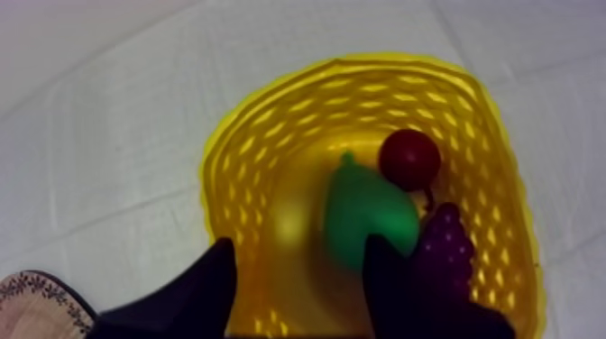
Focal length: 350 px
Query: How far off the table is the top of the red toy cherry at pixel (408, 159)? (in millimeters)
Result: 44
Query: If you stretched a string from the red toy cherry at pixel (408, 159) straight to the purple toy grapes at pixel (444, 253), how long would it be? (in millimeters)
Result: 71
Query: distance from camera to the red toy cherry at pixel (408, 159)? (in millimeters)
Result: 243
